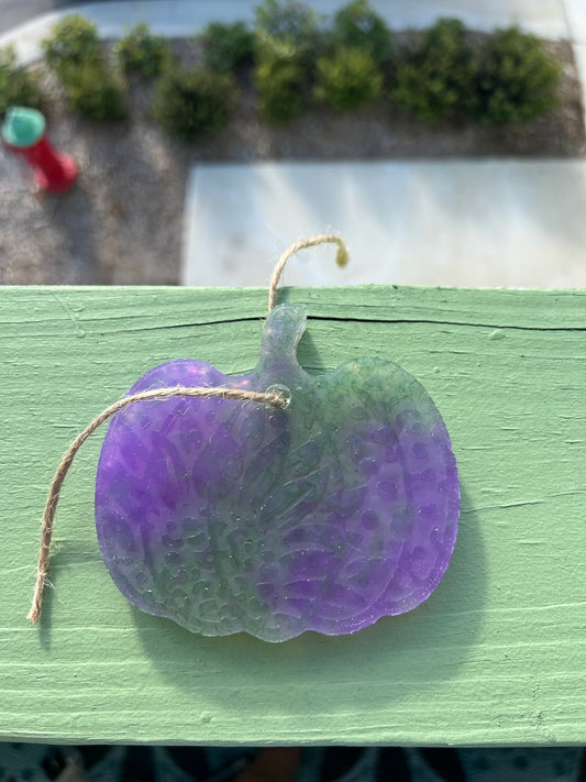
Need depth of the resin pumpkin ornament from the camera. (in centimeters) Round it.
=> Maybe 21 cm.
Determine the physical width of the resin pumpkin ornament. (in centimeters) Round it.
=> My estimate is 8 cm.
